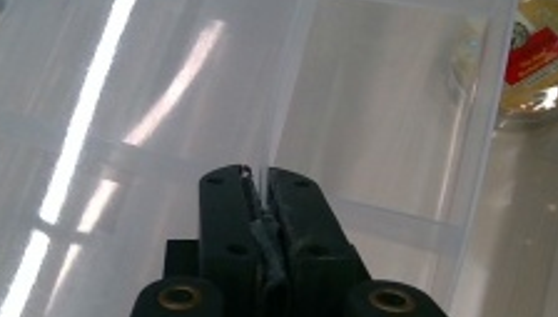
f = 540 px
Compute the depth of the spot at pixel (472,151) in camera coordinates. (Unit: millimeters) 309 millimeters
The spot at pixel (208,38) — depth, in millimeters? 333 millimeters
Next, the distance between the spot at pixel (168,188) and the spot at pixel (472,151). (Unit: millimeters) 169 millimeters
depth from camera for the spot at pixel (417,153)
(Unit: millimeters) 311 millimeters
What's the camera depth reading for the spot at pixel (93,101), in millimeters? 327 millimeters
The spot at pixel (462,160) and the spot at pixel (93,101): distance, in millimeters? 217 millimeters
